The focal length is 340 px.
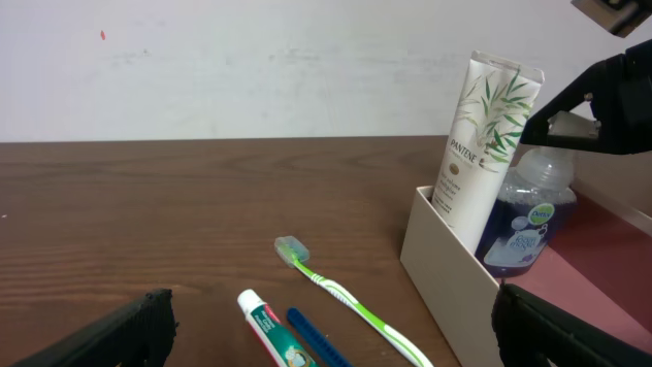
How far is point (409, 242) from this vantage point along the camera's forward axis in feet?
1.087

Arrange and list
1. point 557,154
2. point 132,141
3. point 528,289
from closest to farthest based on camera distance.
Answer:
1. point 557,154
2. point 528,289
3. point 132,141

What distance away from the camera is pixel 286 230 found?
0.392 meters

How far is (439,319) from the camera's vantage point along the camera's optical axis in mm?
281

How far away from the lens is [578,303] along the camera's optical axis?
1.033 ft

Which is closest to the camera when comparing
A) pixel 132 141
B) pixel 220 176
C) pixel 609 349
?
pixel 609 349

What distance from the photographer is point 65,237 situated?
1.187 ft

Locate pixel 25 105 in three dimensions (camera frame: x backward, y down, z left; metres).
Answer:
(-0.524, -0.122, 0.472)

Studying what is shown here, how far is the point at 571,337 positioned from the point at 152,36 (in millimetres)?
593

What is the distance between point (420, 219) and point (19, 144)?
63.8 cm

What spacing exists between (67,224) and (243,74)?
326 millimetres

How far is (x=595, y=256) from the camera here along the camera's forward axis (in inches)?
13.04

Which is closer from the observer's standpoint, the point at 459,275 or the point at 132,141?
the point at 459,275

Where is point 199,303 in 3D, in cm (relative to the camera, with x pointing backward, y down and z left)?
(-29.6, 10.7, 11.2)

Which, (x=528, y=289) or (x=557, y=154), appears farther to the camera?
(x=528, y=289)

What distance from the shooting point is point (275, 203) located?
1.442 feet

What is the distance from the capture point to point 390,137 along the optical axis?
654mm

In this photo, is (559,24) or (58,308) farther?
(559,24)

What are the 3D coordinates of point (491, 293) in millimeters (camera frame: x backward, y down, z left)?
(-213, 71, -106)

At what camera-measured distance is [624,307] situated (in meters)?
0.309

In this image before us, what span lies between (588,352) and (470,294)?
18.6cm

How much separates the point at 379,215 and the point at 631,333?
25.9 cm

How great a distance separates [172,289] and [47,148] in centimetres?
41.2
